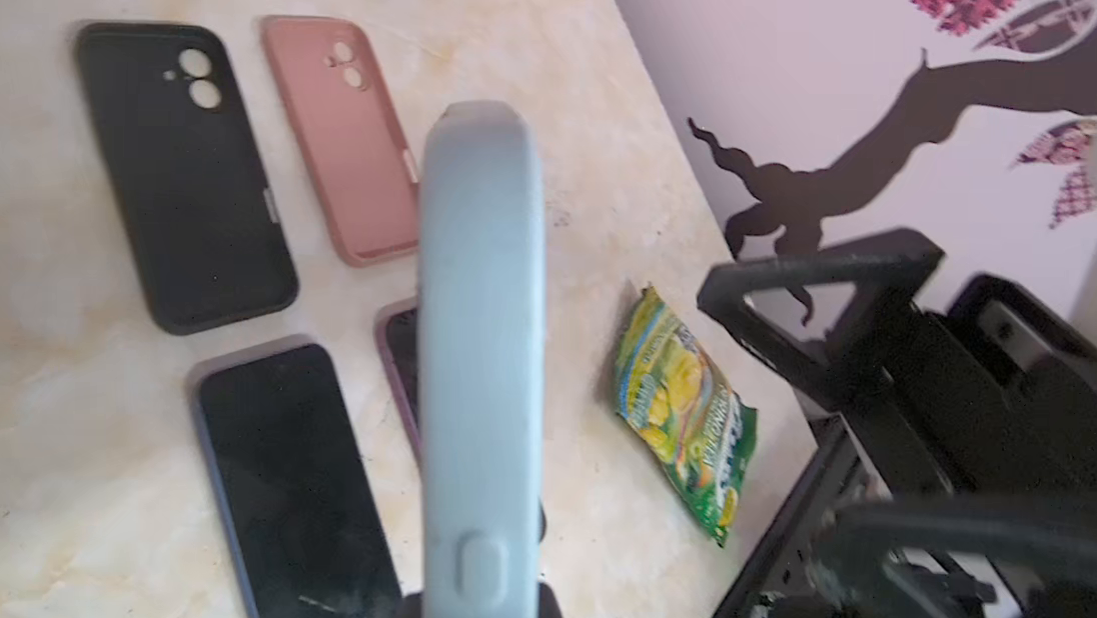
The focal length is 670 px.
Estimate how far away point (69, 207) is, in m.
0.295
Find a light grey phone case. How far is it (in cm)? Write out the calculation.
Location: (480, 354)
Edge pixels: (423, 489), (541, 489)
Size in the image = 541 - 423 = 118 px
Physical size: about 1.0 cm
Depth = focal length * physical size / size in the image = 670 * 1.0 / 118 = 5.7 cm
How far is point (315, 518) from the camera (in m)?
0.313
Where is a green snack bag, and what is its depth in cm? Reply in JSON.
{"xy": [687, 425], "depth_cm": 50.0}
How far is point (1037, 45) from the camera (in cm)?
58.0
